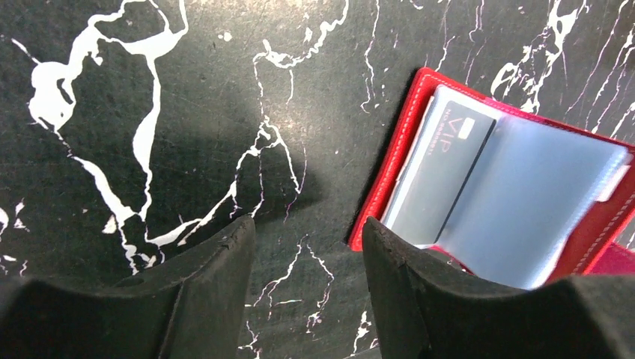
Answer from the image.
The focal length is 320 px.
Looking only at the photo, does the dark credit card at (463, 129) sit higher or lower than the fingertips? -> Higher
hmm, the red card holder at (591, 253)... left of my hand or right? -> Right
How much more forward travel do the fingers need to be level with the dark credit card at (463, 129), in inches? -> 2.0 inches
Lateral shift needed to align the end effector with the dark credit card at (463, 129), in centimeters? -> Right 8.5 centimeters
